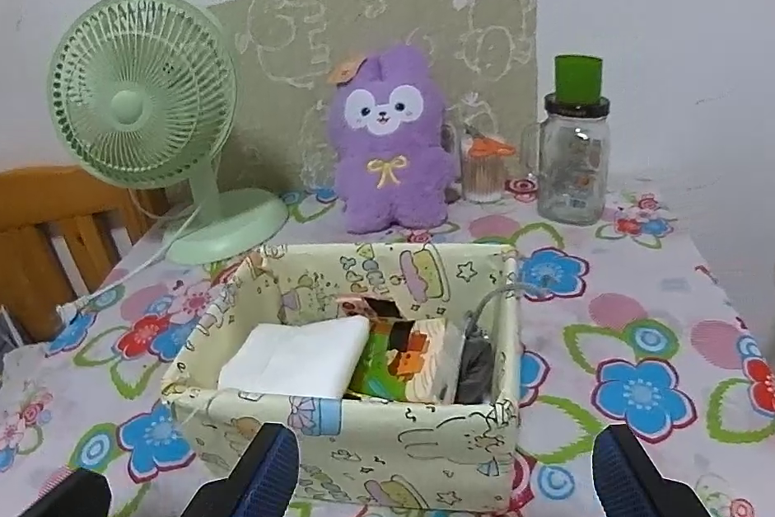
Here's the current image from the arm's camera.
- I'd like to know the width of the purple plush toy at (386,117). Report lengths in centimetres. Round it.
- 13 cm.
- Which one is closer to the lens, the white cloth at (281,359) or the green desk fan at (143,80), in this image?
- The white cloth.
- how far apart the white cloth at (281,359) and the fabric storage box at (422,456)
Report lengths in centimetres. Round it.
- 11 cm.
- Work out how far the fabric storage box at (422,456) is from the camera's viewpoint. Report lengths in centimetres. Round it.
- 25 cm.
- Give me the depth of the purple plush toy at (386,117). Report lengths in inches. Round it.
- 21 in.
